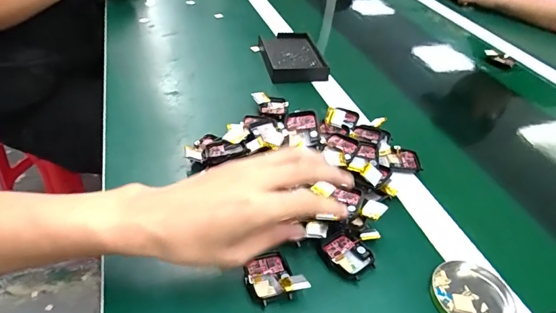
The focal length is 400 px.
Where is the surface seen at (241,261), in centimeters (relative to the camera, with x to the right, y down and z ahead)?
(-2.7, 7.6, 29.0)

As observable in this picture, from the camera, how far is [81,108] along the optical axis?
80.1cm

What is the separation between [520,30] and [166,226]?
1064mm

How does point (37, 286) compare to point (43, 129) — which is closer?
point (43, 129)

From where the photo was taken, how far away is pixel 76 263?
3.701ft

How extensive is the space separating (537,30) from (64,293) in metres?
1.395

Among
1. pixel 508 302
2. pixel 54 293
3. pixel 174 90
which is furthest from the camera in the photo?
pixel 54 293

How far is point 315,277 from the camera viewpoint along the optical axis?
0.345m

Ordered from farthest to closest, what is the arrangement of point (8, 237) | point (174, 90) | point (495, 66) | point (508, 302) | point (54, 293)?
point (54, 293)
point (495, 66)
point (174, 90)
point (508, 302)
point (8, 237)

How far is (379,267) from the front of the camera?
359mm

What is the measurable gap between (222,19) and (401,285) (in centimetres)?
61.7

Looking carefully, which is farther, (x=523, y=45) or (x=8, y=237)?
(x=523, y=45)

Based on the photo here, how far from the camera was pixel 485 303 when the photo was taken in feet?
1.106

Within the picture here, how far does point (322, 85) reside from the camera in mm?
618

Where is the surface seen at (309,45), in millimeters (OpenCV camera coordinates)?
(53, -189, 678)

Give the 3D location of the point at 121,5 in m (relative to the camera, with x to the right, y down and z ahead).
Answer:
(-0.306, -0.294, 0.779)

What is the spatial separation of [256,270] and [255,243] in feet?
0.183

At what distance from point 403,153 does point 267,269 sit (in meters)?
0.236

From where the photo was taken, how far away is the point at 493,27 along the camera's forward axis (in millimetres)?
1015

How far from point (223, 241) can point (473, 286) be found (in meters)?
0.227

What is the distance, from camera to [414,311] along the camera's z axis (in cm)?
33.0

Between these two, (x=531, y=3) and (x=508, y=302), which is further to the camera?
(x=531, y=3)

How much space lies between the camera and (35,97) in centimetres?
77.1
